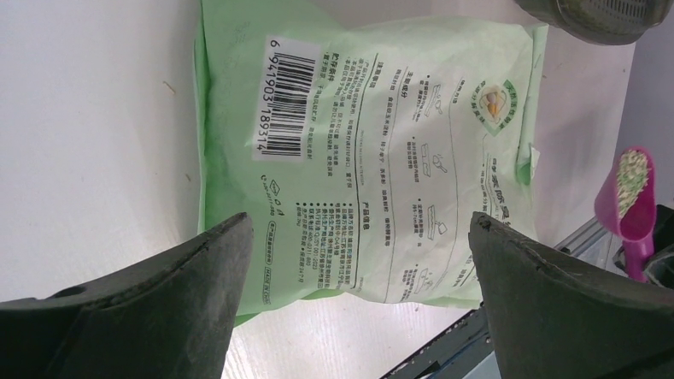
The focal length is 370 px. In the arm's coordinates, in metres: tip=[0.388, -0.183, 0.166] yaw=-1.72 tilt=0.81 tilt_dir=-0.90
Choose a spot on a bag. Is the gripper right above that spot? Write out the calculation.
Bag: at (366, 122)
Spot straight below the gripper: (271, 165)
Offset right in the picture ≈ 0.065 m
Offset up in the picture ≈ 0.020 m
Picture right, in the arm's axes = (cos(yaw), sin(yaw)) = (cos(-1.72), sin(-1.72)) = (-0.149, -0.989)
Picture up, in the arm's axes = (-sin(yaw), cos(yaw)) = (0.989, -0.149)
Move = offset right · picture right + offset up · picture up = 0.065 · (-0.149, -0.989) + 0.020 · (0.989, -0.149) = (0.010, -0.067) m
Target = tip + move = (0.388, -0.183) + (0.010, -0.067) = (0.398, -0.250) m
Distance to move = √(0.010² + (-0.067)²) = 0.068 m
Lined up (within 0.02 m)? 0.068 ≥ 0.02, so no
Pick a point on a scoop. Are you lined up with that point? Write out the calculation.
Scoop: at (632, 227)
Spot straight below the gripper: (271, 165)
Offset right in the picture ≈ 0.360 m
Offset up in the picture ≈ -0.113 m
Picture right, in the arm's axes = (cos(yaw), sin(yaw)) = (cos(-1.72), sin(-1.72)) = (-0.149, -0.989)
Picture up, in the arm's axes = (-sin(yaw), cos(yaw)) = (0.989, -0.149)
Move = offset right · picture right + offset up · picture up = 0.360 · (-0.149, -0.989) + (-0.113) · (0.989, -0.149) = (-0.165, -0.339) m
Target = tip + move = (0.388, -0.183) + (-0.165, -0.339) = (0.223, -0.522) m
Distance to move = √((-0.165)² + (-0.339)²) = 0.377 m
Lined up (within 0.02 m)? 0.377 ≥ 0.02, so no
